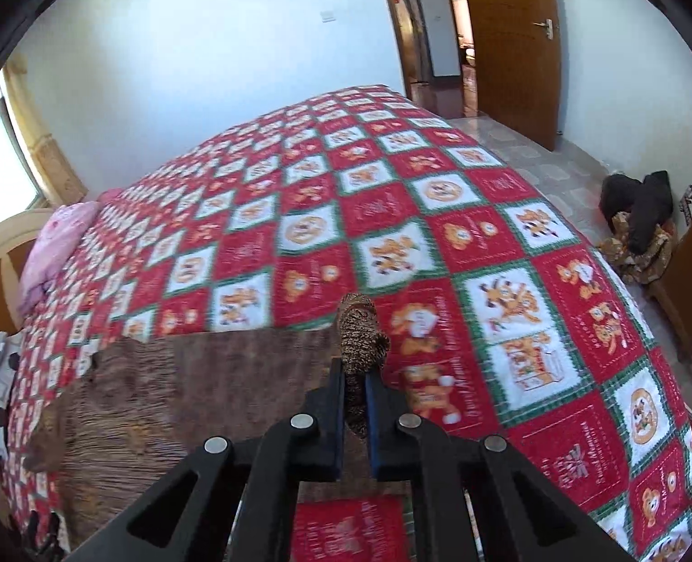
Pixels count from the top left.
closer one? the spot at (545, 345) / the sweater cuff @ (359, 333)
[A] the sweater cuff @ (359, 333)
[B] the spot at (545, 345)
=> [A] the sweater cuff @ (359, 333)
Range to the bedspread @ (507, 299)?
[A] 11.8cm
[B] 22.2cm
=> [B] 22.2cm
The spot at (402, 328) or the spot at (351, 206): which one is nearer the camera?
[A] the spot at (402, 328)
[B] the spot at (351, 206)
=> [A] the spot at (402, 328)
